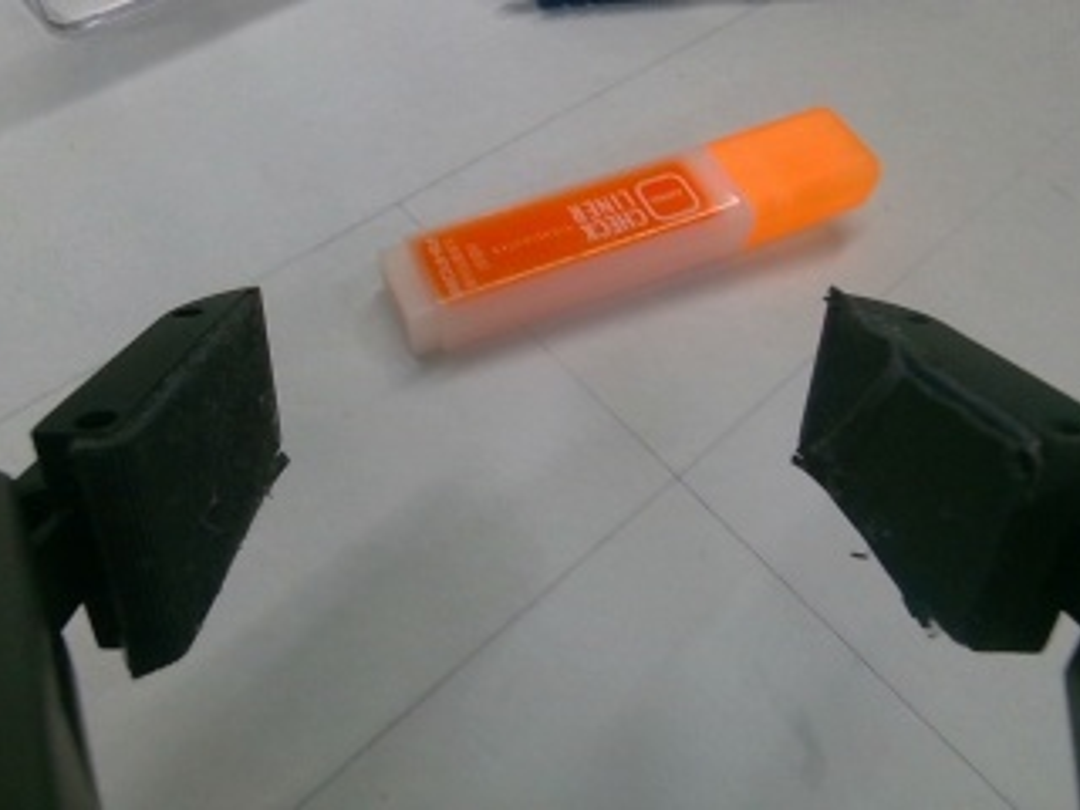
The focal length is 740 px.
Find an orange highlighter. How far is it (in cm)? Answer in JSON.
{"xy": [501, 271], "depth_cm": 14.9}
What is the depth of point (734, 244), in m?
0.165
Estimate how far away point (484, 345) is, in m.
0.159
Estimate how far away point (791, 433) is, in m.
0.153
